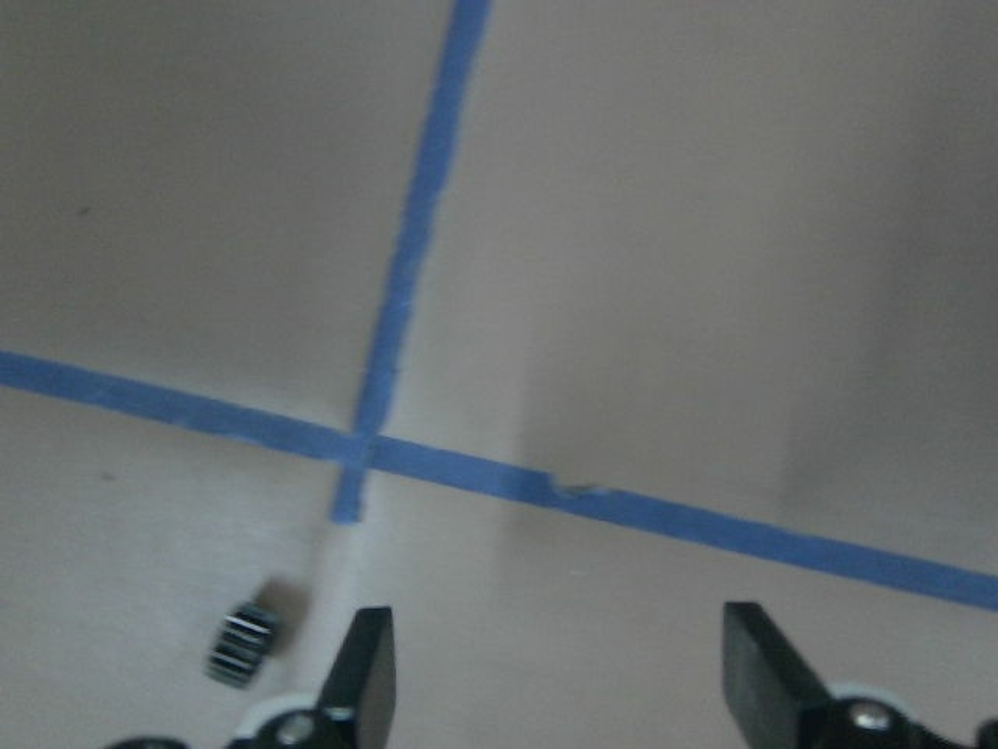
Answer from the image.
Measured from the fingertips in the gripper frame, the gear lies 86 mm left, 24 mm down and 45 mm forward.
